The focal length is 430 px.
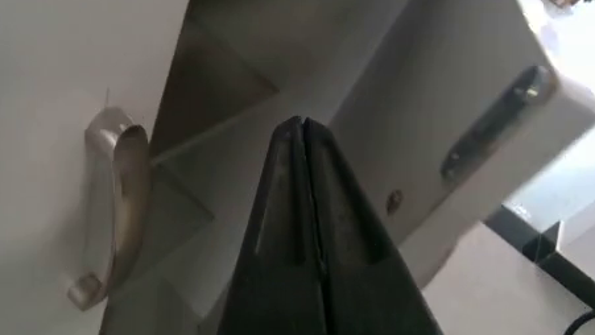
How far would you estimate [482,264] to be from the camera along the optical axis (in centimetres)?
127.1

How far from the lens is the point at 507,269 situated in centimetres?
129.5

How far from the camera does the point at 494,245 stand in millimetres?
1349

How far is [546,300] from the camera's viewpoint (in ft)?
4.133
